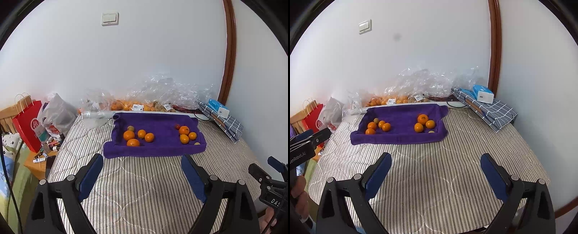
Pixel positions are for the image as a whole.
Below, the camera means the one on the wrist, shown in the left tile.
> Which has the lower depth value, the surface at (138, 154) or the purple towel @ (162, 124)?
The closer one is the surface at (138, 154).
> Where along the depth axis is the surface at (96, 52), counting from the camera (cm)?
Approximately 46.7 cm.
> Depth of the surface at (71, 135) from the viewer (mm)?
Close to 402 mm.
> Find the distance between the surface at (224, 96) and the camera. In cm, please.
Close to 65.2 cm.
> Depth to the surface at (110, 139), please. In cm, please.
It's roughly 40.2 cm from the lens.
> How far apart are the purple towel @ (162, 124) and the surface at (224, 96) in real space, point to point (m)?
Somewhere around 0.598 m.
